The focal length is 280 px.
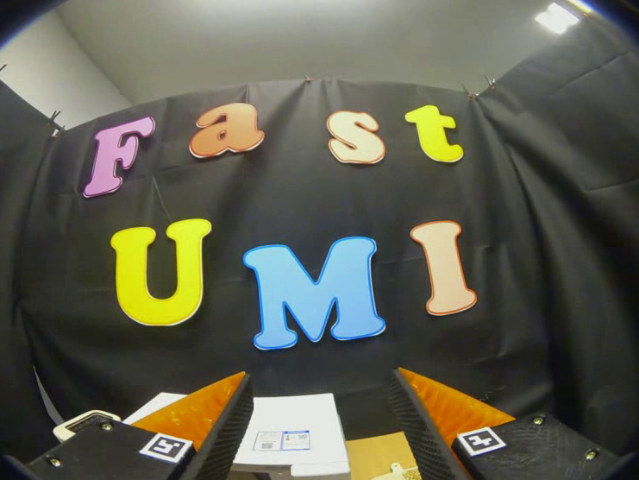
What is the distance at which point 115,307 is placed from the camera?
57.2 cm

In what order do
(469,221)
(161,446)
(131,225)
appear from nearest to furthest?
(161,446), (131,225), (469,221)

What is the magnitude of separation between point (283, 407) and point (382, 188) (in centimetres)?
66.9

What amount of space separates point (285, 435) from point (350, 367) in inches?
12.85

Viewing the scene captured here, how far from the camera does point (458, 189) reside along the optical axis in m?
0.781

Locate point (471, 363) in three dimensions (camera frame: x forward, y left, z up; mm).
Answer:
(638, -446, -395)

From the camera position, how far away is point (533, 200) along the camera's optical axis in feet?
2.287

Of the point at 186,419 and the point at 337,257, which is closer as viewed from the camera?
the point at 186,419

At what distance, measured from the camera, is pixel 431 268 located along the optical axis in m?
0.712

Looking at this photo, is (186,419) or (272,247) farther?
(272,247)

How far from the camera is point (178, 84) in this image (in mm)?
1551

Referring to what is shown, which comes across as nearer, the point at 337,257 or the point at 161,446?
the point at 161,446

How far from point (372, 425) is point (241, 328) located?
1.556 feet

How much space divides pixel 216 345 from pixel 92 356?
0.410 m

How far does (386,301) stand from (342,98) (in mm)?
740

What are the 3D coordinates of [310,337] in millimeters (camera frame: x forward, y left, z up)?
(651, 21, -275)

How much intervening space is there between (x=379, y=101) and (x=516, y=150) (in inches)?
20.70

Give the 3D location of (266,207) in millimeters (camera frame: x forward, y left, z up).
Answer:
(701, 135, 96)

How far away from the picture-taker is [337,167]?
0.752 metres

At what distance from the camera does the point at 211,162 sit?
702 mm

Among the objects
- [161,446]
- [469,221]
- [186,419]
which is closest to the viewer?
[161,446]

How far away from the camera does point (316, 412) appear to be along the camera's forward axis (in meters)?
0.428

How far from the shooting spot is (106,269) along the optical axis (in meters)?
0.591
